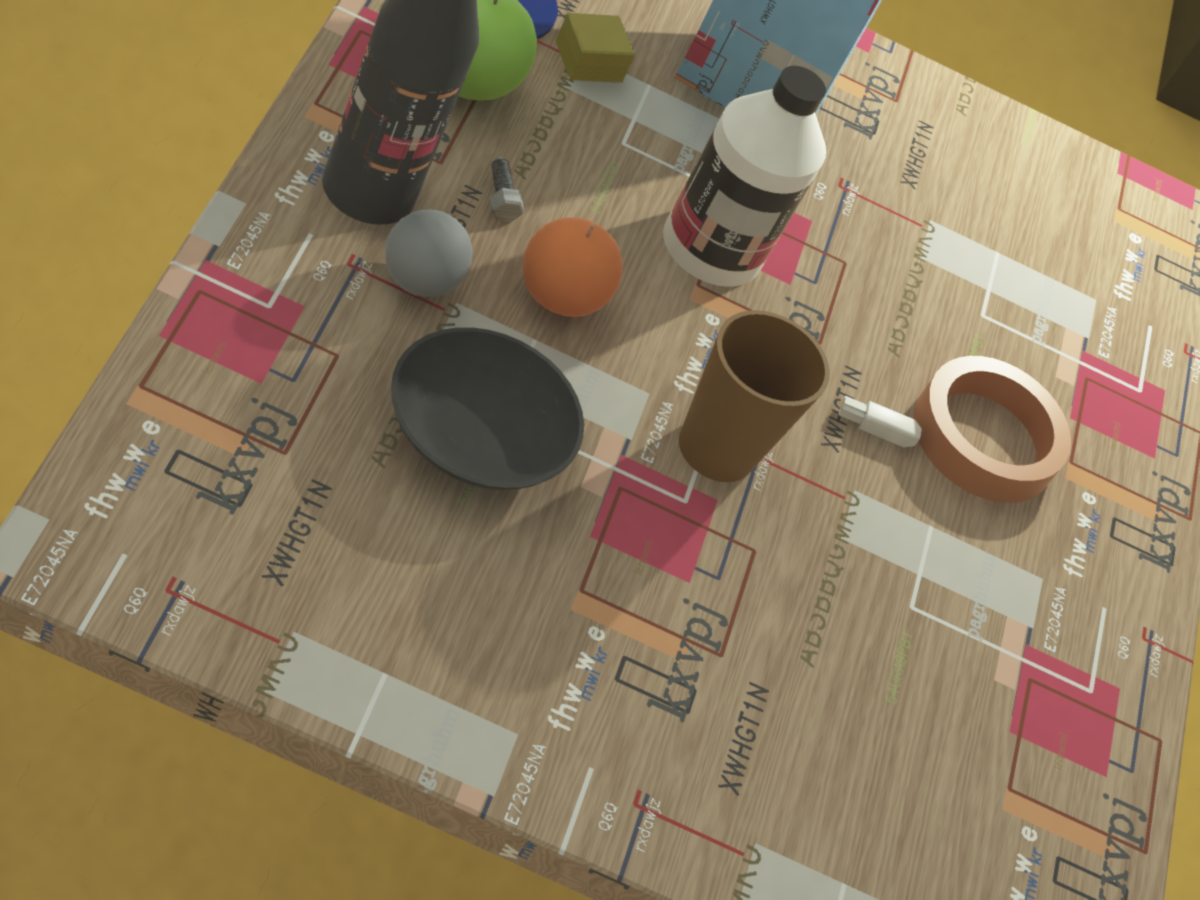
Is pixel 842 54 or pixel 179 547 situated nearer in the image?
pixel 179 547

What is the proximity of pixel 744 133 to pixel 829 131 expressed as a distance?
0.227 m

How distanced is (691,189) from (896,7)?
1558 mm

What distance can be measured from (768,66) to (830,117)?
0.089 meters

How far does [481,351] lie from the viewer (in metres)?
1.311

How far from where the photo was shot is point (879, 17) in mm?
2853

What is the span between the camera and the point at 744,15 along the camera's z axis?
1494 mm

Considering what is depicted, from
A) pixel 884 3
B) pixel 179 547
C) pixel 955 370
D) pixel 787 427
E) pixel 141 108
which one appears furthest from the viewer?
pixel 884 3

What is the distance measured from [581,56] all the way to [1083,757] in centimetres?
56.8

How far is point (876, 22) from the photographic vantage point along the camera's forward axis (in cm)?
284.4

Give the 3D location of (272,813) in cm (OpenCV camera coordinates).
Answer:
(-27.6, 30.6, 187.4)

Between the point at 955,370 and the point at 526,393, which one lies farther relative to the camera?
the point at 955,370

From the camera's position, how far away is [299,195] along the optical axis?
4.467 ft

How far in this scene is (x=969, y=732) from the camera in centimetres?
128.3

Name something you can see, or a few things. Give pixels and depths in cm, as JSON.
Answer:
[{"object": "block", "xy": [594, 47], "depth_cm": 149.7}, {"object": "bolt", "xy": [505, 193], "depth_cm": 139.6}]

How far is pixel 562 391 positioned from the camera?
130.6cm

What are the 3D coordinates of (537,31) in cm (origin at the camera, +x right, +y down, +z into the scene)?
(-4.3, -28.7, 152.5)

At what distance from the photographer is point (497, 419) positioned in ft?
4.267
